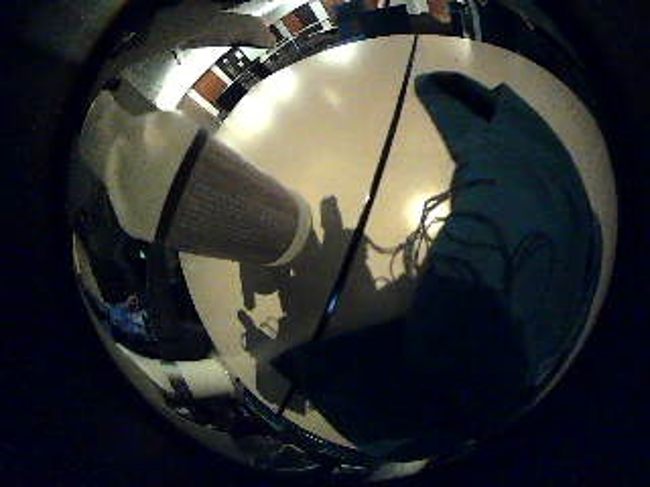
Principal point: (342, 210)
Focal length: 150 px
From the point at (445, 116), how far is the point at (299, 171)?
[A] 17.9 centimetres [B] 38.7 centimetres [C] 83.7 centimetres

[A]

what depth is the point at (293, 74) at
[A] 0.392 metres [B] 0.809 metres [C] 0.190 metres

[A]

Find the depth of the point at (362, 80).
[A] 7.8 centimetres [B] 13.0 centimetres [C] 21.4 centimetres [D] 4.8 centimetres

[C]

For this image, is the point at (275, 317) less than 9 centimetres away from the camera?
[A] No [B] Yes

[A]

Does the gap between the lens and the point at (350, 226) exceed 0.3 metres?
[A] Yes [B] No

[B]

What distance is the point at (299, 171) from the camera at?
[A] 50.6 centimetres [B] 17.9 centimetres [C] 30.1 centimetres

[B]

